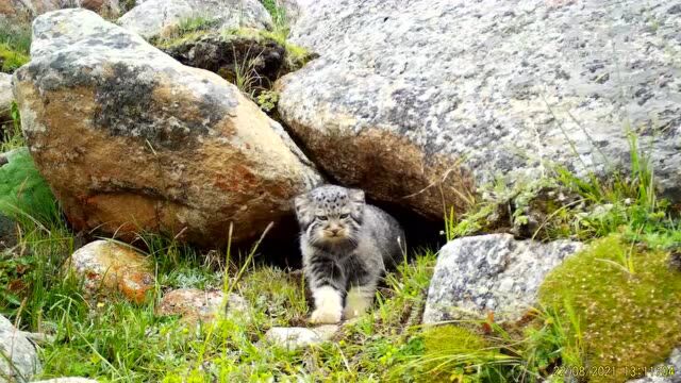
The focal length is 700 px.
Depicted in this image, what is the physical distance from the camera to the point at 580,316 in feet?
13.0

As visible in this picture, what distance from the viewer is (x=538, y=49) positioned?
6.14 meters

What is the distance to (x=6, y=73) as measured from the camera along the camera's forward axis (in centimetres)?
1055

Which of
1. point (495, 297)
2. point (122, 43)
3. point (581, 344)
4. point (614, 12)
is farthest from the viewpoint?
point (122, 43)

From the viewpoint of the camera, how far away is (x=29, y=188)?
741cm

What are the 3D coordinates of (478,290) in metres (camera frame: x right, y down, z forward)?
(0.91, 0.66, 4.62)

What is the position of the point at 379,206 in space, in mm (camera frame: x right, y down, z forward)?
(430, 171, 7730)

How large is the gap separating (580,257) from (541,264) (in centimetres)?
31

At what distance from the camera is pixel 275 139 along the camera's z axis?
691 cm

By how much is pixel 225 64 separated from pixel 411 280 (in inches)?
158

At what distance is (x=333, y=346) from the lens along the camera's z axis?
17.0 feet

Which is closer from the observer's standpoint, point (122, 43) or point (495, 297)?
point (495, 297)

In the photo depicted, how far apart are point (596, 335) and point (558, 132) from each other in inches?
76.9

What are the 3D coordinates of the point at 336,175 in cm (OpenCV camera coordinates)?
(-4, -18, 747)

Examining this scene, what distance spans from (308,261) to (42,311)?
2.45 m

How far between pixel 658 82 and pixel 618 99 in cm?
29

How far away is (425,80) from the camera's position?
22.0 feet

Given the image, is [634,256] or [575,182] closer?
[634,256]

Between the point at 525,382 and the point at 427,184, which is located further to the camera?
the point at 427,184

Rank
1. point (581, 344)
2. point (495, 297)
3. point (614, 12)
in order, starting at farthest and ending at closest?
point (614, 12) > point (495, 297) > point (581, 344)

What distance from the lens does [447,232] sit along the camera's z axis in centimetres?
543

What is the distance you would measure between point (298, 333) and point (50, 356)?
180 cm

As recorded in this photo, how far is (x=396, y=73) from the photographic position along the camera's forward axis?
23.0 ft
